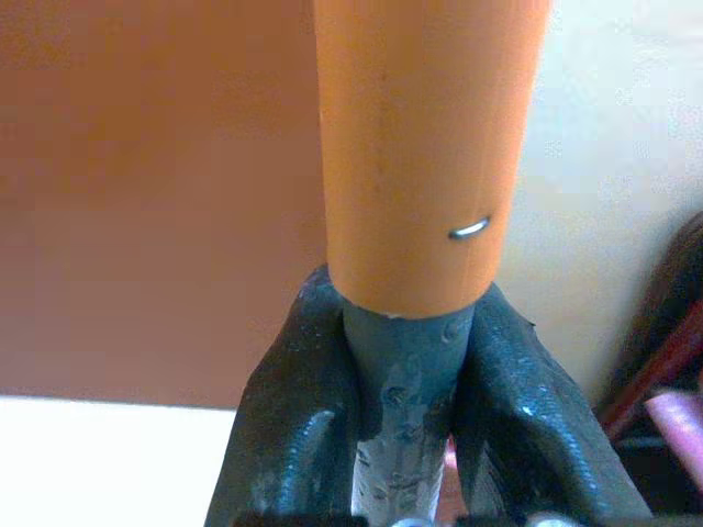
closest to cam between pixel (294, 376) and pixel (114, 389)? pixel (294, 376)
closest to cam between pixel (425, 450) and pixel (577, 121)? pixel (425, 450)
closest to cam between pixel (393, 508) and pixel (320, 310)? pixel (320, 310)
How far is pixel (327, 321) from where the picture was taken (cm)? about 7.1 cm
